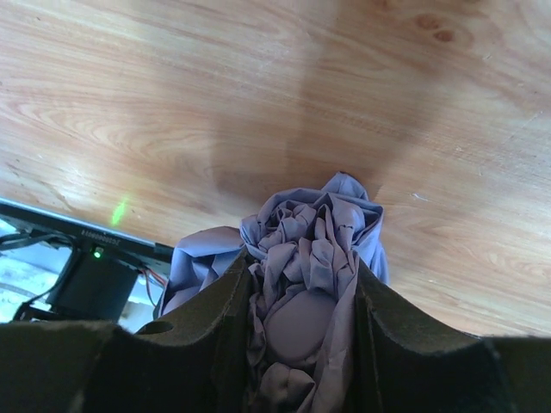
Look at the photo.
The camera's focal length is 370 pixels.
**Question:** Estimate depth: point [423, 133].
**Answer:** roughly 11.1 cm

**Question:** Estimate depth: point [325, 114].
**Answer:** roughly 11.6 cm

**Question:** Estimate depth: point [204, 291].
**Answer:** roughly 9.9 cm

